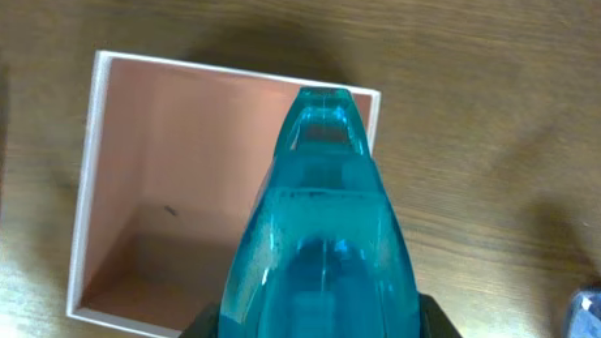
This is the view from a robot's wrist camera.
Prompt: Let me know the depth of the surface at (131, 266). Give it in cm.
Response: It's roughly 38.5 cm from the lens.

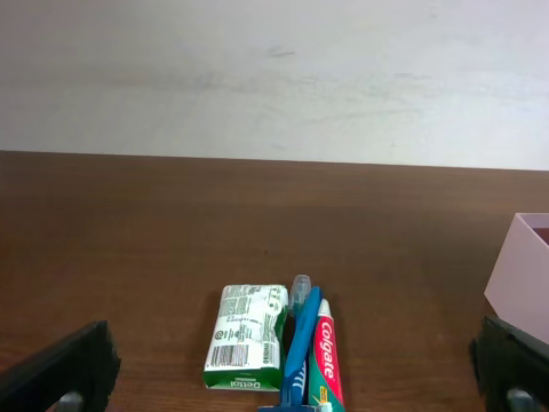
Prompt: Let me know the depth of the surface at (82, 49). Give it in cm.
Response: It's roughly 57.0 cm from the lens.

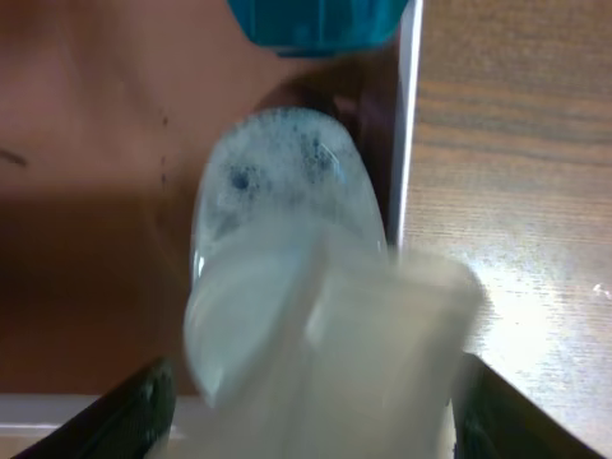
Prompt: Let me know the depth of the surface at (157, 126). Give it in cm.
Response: It's roughly 18.6 cm from the lens.

